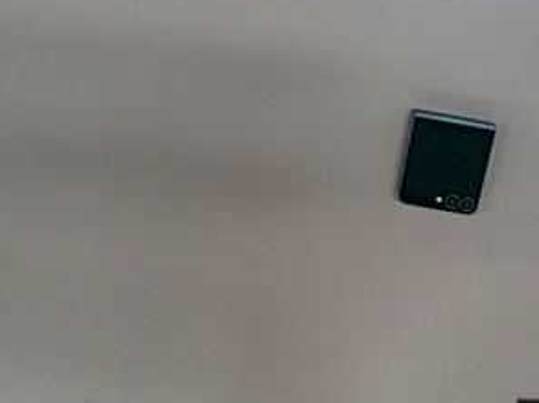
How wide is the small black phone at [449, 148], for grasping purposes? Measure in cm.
Around 7.0 cm across.
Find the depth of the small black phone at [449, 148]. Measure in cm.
About 61.5 cm from the camera.
